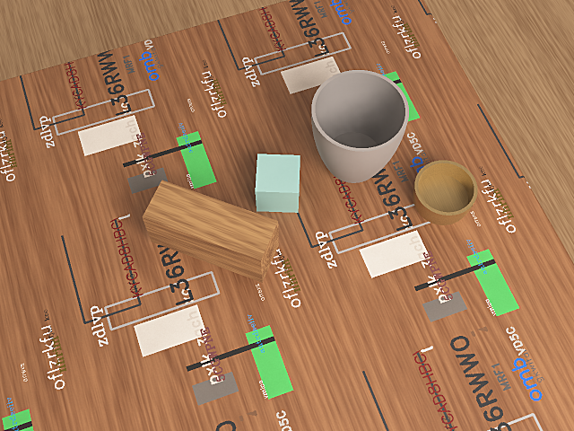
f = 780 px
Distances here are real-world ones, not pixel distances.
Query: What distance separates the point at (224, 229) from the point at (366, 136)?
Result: 14 cm.
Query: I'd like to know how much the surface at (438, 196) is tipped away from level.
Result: 0°.
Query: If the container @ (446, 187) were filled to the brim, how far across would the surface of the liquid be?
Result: 4 cm.
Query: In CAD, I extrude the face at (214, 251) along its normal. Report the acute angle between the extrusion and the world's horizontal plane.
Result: 0°.
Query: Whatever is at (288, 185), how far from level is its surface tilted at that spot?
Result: 0°.
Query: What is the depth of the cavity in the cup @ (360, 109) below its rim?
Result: 6 cm.
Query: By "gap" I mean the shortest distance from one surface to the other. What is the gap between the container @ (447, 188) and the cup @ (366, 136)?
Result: 2 cm.
